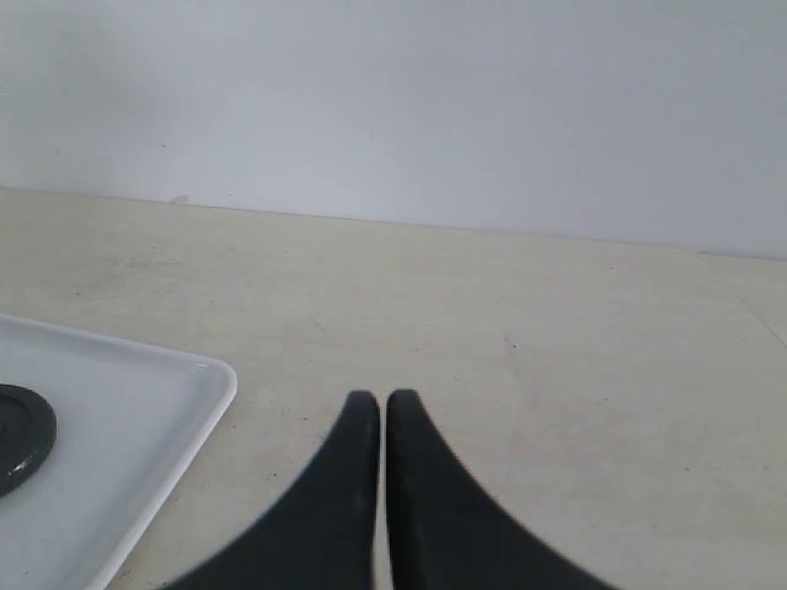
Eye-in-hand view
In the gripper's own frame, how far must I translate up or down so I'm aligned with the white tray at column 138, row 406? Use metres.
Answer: The gripper's vertical error to the white tray at column 138, row 406, expressed in its own frame, is 0.143 metres down.
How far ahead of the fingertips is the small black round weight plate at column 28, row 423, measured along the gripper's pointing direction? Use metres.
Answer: Approx. 0.193 metres.
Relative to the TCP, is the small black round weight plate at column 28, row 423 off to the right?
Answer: No.
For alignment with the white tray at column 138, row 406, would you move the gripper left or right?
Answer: Left.
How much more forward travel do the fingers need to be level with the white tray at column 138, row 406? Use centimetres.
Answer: Around 23.1 centimetres to go.
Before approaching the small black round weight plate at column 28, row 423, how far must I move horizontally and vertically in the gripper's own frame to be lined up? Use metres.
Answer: It's 0.201 metres to the left and 0.129 metres down in the gripper's frame.
